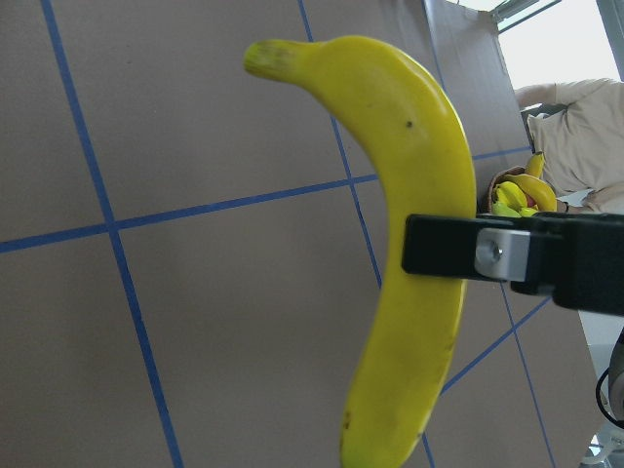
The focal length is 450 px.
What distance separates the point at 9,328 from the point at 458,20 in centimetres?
114.6

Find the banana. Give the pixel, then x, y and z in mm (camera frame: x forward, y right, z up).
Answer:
(409, 195), at (175, 38, 16)

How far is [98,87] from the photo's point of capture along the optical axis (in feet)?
1.636

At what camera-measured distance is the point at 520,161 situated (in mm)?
1215

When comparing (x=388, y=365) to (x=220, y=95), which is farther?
(x=220, y=95)

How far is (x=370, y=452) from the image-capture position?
0.603 ft

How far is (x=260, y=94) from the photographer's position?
2.143ft

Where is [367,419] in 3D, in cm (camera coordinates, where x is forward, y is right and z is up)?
(18.4, 2.2, -7.5)

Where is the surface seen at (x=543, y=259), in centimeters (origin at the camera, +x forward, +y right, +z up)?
(14.2, 7.3, -0.8)

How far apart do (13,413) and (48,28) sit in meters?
0.383

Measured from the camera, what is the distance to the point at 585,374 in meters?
1.230

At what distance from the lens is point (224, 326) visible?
0.544 m

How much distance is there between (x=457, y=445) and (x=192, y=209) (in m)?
0.623

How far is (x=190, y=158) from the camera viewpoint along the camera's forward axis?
55.7 centimetres

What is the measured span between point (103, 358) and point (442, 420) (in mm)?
582

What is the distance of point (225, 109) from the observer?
606 millimetres

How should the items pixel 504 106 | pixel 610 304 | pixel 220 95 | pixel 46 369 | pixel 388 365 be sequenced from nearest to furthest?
pixel 610 304
pixel 388 365
pixel 46 369
pixel 220 95
pixel 504 106

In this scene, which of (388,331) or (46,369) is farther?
(46,369)
